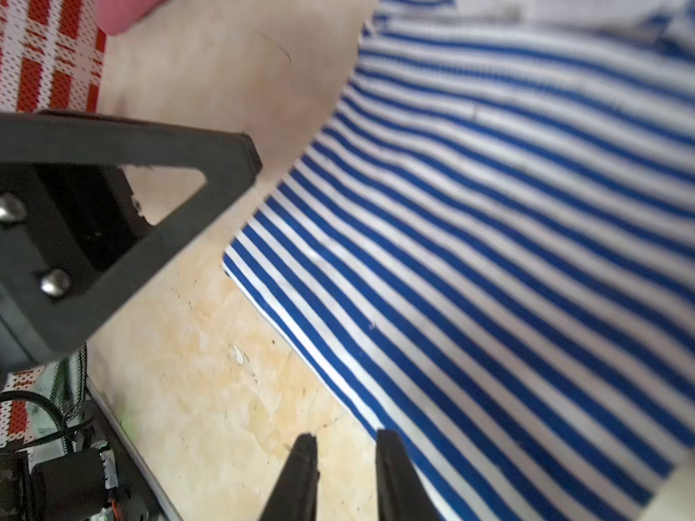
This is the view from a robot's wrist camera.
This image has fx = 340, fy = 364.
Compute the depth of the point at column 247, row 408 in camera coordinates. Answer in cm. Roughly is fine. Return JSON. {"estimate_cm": 25}
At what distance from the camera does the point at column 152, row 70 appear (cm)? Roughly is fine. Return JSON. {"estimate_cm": 39}
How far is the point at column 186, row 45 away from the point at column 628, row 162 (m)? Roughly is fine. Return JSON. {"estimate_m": 0.38}
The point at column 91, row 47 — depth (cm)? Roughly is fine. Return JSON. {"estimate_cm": 52}
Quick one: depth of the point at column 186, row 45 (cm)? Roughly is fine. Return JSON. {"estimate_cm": 34}
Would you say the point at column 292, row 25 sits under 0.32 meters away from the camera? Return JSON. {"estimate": true}
